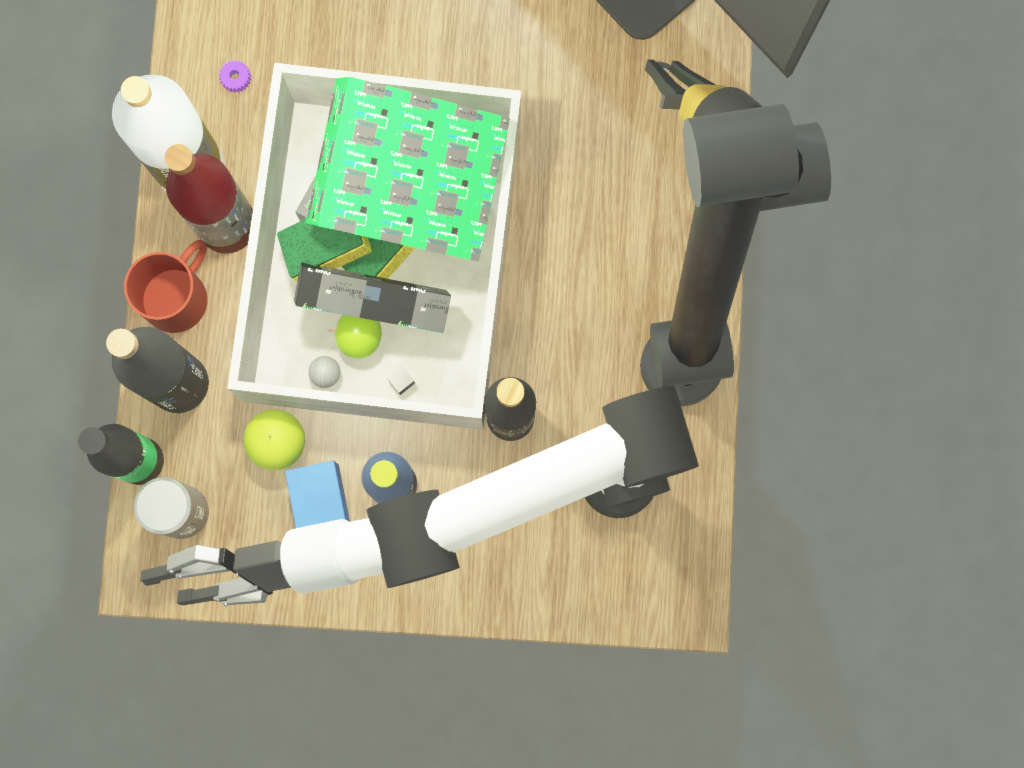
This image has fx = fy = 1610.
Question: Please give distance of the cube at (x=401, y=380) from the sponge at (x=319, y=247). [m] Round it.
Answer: 0.2 m

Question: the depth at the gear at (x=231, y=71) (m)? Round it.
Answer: 2.1 m

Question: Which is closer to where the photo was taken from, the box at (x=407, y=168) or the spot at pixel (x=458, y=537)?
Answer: the spot at pixel (x=458, y=537)

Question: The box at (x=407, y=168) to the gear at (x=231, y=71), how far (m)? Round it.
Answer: 0.3 m

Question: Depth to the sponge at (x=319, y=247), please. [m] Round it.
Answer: 1.9 m

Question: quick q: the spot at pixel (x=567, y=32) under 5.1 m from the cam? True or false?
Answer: true

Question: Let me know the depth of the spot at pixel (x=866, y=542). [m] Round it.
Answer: 2.7 m

